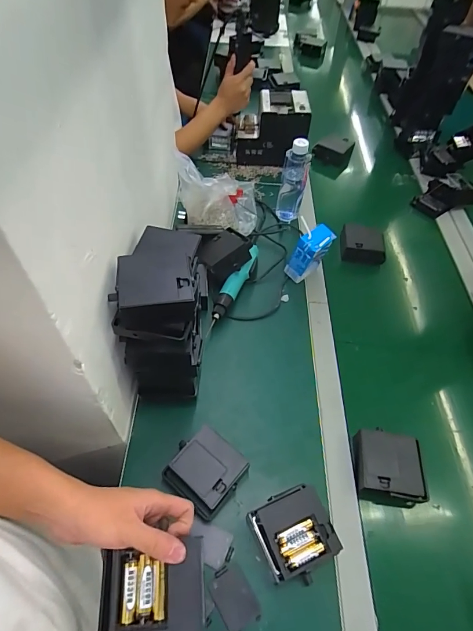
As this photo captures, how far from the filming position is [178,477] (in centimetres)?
49.4

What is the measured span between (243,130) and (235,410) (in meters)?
0.785

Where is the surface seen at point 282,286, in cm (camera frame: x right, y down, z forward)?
(9.6, -6.1, 77.6)

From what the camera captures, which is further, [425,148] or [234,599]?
[425,148]

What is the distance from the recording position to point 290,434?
0.574 metres

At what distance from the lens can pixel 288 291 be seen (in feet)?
2.519

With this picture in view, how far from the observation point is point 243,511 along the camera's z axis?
0.513m

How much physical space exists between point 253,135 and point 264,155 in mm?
61

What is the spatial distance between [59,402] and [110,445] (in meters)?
0.167

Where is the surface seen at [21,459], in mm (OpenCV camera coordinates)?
(-203, 136, 340)

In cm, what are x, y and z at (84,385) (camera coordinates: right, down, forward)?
(-17.2, 8.0, 41.2)

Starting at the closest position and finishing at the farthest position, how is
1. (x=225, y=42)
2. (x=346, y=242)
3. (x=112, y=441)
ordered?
(x=112, y=441)
(x=346, y=242)
(x=225, y=42)

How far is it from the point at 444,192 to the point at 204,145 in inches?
26.60

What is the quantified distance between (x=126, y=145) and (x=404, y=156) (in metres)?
0.888

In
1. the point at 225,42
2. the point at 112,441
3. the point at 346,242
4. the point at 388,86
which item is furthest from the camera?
the point at 225,42

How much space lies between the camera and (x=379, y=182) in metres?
1.358

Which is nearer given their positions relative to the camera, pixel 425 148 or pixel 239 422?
pixel 239 422

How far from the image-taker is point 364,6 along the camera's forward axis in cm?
184.2

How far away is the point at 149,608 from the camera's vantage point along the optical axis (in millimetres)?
315

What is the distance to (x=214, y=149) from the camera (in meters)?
1.141

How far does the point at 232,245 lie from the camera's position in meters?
0.744

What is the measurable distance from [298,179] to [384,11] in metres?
2.122

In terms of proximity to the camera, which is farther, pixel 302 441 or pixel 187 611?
pixel 302 441
